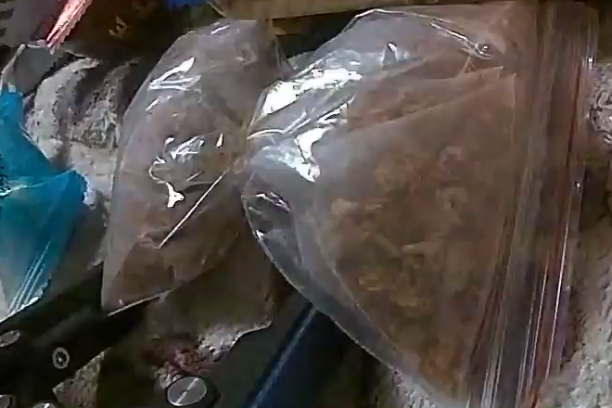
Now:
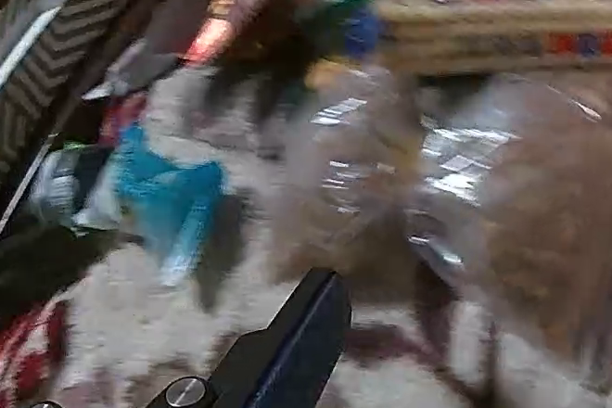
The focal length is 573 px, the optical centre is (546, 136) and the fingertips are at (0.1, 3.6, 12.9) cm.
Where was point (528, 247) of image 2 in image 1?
[393, 236]
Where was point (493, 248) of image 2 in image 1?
[343, 239]
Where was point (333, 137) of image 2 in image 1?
[167, 107]
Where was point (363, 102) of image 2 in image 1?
[209, 63]
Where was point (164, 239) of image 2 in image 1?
[11, 258]
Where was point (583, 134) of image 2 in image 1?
[469, 80]
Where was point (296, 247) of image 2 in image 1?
[128, 251]
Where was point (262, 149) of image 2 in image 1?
[124, 144]
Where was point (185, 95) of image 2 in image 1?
[63, 91]
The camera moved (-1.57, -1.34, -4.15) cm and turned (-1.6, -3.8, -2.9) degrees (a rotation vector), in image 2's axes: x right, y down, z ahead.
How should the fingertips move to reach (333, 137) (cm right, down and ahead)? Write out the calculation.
In image 1: (167, 107)
Lens distortion: too large to triangulate
Depth by eye ≈ 15.0 cm
Right of the camera ≈ -5.9 cm
Down from the camera ≈ 0.0 cm
From the fingertips = (right, down, depth) - fingertips = (-5.9, 0.0, 15.0) - (0.1, 3.6, 12.9) = (-6.0, -3.6, 2.1) cm
Would the fingertips close on that exact spot? no
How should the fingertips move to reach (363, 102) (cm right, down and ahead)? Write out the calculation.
In image 1: (209, 63)
Lens distortion: too large to triangulate
Depth by eye ≈ 15.5 cm
Right of the camera ≈ -5.1 cm
Down from the camera ≈ -0.9 cm
From the fingertips = (right, down, depth) - fingertips = (-5.1, -0.9, 15.5) - (0.1, 3.6, 12.9) = (-5.2, -4.5, 2.6) cm
Would the fingertips close on that exact spot? no
